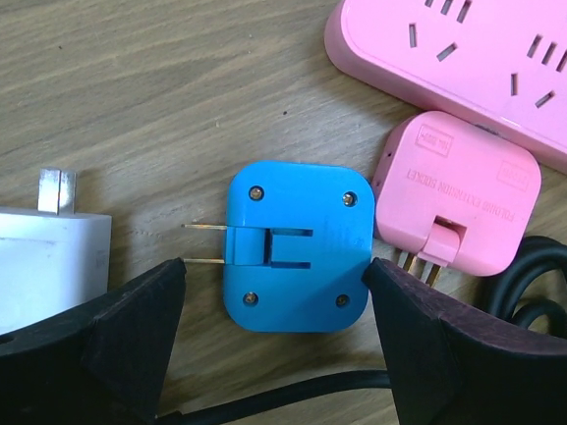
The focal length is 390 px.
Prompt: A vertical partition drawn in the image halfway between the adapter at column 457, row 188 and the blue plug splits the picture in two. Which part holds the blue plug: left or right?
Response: Left

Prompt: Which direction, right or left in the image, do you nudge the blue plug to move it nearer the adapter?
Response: Right

